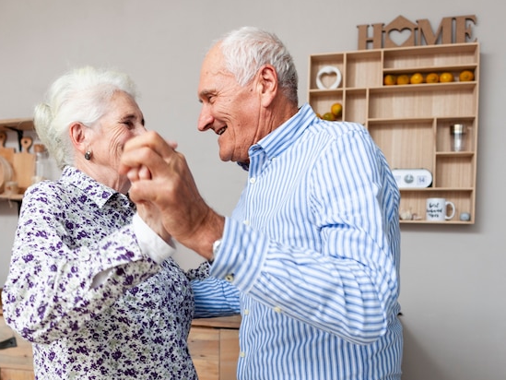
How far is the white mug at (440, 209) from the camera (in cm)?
272.5
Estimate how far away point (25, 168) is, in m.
3.41
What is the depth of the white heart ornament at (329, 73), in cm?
288.7
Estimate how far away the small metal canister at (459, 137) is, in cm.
270.7
